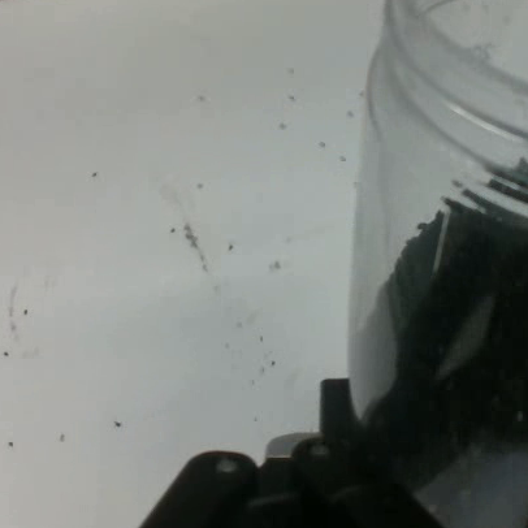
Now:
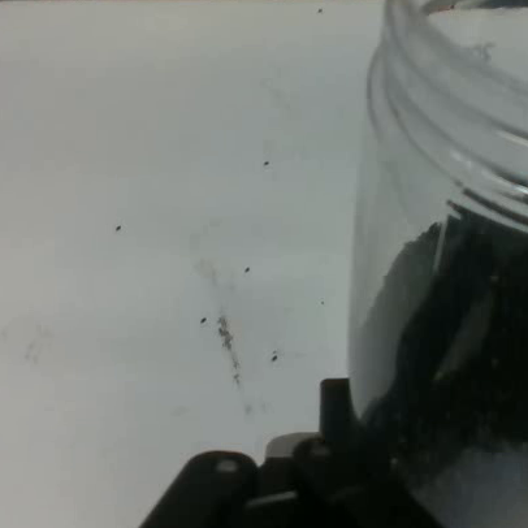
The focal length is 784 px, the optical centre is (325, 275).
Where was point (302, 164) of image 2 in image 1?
[231, 94]
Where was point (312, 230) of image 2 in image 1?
[247, 146]
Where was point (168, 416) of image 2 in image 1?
[158, 305]
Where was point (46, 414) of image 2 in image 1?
[68, 322]
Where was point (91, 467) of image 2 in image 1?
[109, 351]
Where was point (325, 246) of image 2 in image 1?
[258, 156]
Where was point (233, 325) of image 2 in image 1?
[196, 231]
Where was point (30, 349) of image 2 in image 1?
[47, 279]
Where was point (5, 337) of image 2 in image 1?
[26, 274]
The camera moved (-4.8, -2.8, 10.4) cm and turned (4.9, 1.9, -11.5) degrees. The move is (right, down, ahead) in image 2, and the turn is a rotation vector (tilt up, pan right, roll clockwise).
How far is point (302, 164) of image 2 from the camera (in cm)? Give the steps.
In image 1: (231, 94)
Lens distortion: small
With the camera's turn undone = (231, 94) rotated by (-4.9, -1.9, 11.5) degrees = (237, 145)
Disparity in x = 237 − 302 = -65 px
Pixels from centre = 237 − 325 = -88 px
Depth = (focal length × move right − pixels from centre × move ahead) / disparity = (784 × (-4.8) − (-88) × 10.4) / (-65) = (-3763.2 − (-915.2)) / (-65) = -2848 / (-65) = 43.8 cm
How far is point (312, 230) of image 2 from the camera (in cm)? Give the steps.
In image 1: (247, 146)
Lens distortion: small
With the camera's turn undone = (247, 146) rotated by (-4.9, -1.9, 11.5) degrees = (242, 198)
Disparity in x = 242 − 312 = -70 px
Pixels from centre = 242 − 325 = -83 px
Depth = (focal length × move right − pixels from centre × move ahead) / disparity = (784 × (-4.8) − (-83) × 10.4) / (-70) = (-3763.2 − (-863.2)) / (-70) = -2900 / (-70) = 41.4 cm
